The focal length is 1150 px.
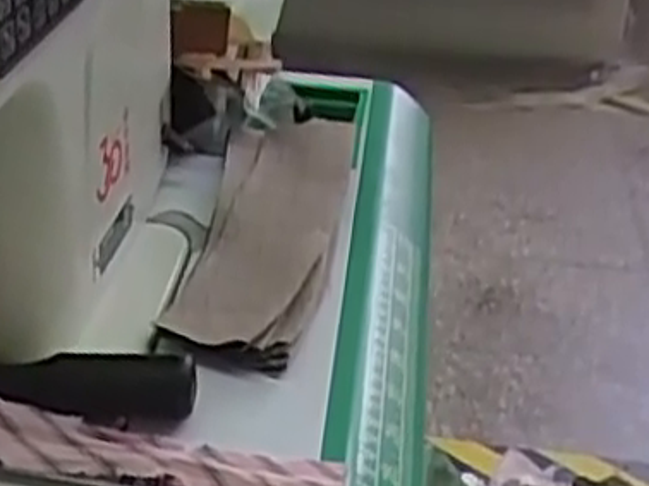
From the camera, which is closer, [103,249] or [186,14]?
[103,249]

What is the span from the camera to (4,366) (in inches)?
17.41

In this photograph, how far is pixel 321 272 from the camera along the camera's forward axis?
52.8 cm

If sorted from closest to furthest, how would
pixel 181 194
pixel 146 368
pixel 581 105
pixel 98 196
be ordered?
1. pixel 146 368
2. pixel 98 196
3. pixel 181 194
4. pixel 581 105

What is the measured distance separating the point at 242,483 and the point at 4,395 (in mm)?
99

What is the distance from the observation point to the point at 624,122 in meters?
2.66

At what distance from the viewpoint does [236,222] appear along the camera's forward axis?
55.6cm

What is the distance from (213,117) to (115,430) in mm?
239

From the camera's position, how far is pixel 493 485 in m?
1.48

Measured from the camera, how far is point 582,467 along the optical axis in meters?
1.57

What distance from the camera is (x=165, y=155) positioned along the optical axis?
1.984 ft

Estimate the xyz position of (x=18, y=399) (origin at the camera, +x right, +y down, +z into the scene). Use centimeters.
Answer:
(-11.7, 6.0, 43.5)

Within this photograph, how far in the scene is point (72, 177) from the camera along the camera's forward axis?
0.46 m

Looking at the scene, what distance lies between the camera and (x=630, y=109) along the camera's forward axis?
2.77 meters

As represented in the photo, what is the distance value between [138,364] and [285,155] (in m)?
0.20

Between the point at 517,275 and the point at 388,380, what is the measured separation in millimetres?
1562

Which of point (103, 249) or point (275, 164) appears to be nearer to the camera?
point (103, 249)

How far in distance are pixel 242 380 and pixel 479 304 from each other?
4.869ft

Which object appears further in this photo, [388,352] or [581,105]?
[581,105]

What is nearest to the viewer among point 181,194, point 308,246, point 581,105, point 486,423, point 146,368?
point 146,368

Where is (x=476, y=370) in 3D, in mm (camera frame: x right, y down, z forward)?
(231, 194, 1772)

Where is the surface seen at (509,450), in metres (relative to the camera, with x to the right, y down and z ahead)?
(0.249, 0.281, 1.576)

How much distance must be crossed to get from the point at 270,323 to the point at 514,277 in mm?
1582
